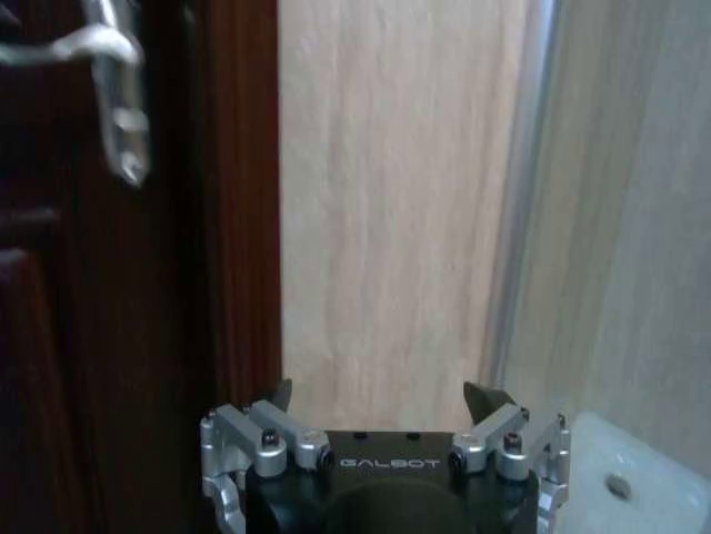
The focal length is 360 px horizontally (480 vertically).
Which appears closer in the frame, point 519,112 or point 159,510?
point 159,510

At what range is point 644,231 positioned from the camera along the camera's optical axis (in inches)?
43.03

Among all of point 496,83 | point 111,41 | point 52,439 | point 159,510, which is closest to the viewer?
point 111,41

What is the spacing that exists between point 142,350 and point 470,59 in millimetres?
514

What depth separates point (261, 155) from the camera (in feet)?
1.13

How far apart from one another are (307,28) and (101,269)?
28.1cm

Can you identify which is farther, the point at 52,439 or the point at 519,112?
the point at 519,112

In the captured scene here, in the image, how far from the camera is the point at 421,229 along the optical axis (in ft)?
1.73

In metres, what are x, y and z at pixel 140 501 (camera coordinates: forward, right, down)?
(0.446, -0.274, 0.215)

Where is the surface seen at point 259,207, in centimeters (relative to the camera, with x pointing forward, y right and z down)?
(35.3, -9.9, -4.6)

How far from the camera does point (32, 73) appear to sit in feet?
0.98

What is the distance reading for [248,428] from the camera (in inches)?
5.42

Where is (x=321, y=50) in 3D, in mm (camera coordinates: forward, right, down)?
(376, -41, -172)

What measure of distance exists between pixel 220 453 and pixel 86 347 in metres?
0.32

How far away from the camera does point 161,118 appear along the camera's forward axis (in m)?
0.37

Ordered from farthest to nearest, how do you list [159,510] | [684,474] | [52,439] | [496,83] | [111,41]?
[684,474]
[496,83]
[159,510]
[52,439]
[111,41]

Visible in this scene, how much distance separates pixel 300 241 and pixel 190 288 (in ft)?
0.42

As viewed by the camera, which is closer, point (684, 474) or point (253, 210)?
point (253, 210)

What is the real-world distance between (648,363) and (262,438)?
1372mm

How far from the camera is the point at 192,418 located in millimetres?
445

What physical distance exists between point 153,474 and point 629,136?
1.26 meters

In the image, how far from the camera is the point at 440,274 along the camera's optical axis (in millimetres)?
574

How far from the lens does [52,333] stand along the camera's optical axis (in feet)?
1.17
